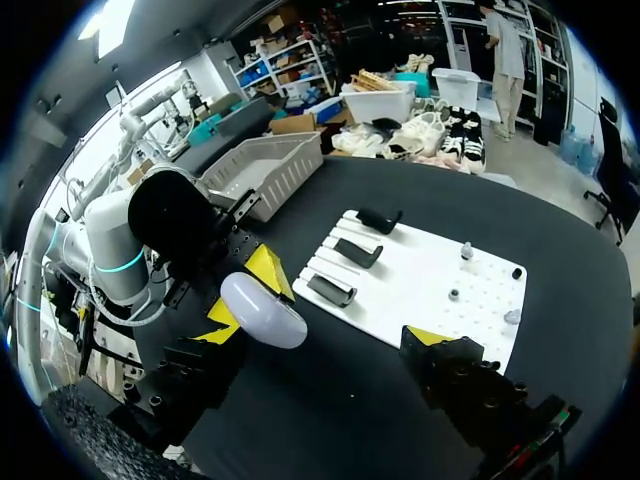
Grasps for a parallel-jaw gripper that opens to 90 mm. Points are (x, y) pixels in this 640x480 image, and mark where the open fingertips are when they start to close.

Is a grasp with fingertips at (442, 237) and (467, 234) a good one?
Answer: No

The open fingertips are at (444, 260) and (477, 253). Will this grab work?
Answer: Yes

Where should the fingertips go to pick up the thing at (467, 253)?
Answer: [[451, 262], [474, 256]]

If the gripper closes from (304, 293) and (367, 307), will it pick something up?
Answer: Yes

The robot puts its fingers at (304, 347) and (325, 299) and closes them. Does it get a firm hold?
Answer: No

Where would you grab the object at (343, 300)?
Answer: [[326, 310], [344, 282]]

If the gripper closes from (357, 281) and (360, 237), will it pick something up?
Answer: Yes

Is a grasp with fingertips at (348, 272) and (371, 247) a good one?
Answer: Yes

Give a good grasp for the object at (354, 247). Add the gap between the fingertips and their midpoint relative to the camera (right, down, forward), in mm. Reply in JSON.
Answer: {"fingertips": [[351, 272], [366, 246]], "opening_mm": 43, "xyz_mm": [46, 10, 276]}

